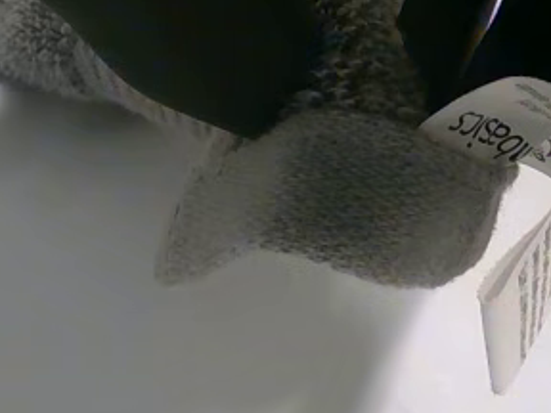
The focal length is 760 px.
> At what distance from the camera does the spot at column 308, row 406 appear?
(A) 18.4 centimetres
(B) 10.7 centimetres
A
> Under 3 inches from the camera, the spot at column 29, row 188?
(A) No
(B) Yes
A
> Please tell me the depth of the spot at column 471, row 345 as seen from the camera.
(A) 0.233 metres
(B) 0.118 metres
A
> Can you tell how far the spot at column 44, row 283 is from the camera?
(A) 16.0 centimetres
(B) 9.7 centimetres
A
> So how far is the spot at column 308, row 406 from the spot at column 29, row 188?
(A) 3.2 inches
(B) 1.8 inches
A
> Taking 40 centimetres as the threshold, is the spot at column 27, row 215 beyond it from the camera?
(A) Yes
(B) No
B
